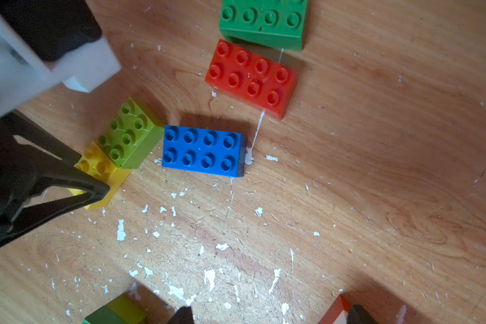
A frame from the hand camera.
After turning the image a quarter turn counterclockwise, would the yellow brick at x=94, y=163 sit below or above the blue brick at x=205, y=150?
below
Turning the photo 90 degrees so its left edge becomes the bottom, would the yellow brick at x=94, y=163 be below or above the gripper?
below
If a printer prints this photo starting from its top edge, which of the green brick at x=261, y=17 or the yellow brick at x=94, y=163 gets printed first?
the green brick
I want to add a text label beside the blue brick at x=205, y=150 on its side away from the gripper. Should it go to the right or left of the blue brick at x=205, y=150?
left
